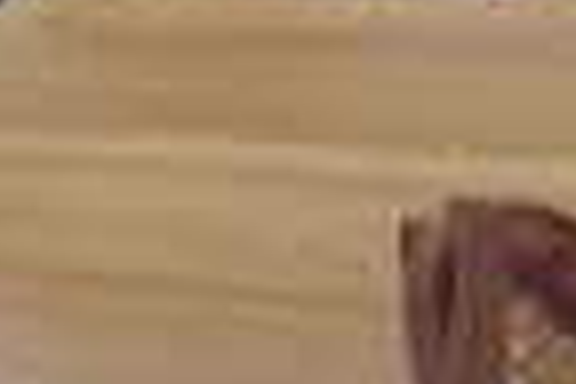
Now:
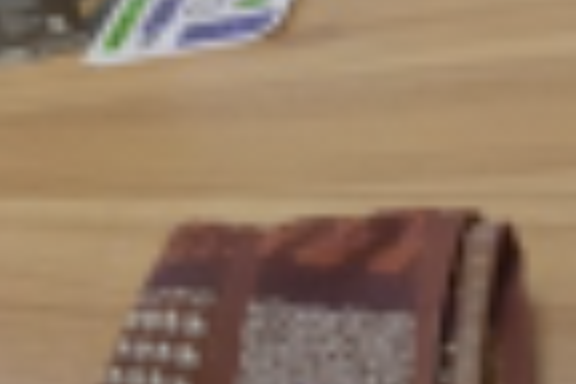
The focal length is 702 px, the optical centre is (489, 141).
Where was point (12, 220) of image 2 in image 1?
[201, 164]
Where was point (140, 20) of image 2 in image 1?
out of view
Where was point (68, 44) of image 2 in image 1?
out of view
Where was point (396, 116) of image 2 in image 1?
out of view
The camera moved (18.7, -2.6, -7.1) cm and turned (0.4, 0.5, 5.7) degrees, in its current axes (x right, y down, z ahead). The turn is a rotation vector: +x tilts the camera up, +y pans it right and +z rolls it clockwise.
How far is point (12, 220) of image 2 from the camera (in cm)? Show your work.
Same point in image 1: (201, 164)
Lens distortion: too large to triangulate
Depth by eye ~ 40.4 cm
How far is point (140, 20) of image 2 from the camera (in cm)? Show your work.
Same point in image 1: out of view, so can't triangulate
Depth by eye ~ 57.2 cm
